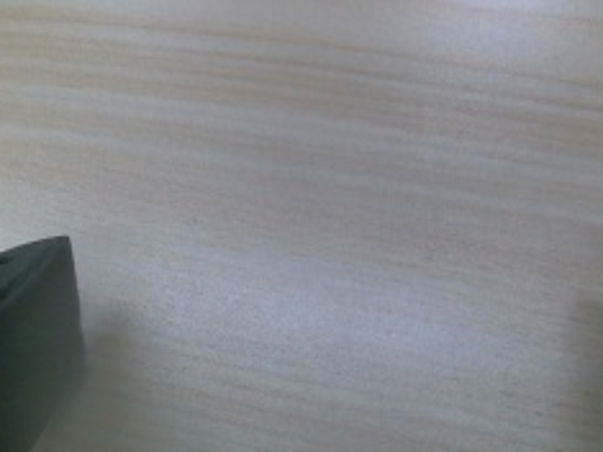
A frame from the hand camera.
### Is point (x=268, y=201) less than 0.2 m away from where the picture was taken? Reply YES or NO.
YES.

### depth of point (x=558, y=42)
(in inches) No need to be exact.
5

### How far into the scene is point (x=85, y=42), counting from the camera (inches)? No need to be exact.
5

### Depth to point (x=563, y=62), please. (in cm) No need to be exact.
13

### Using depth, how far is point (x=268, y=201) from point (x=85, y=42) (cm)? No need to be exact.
6

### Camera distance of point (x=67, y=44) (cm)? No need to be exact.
13

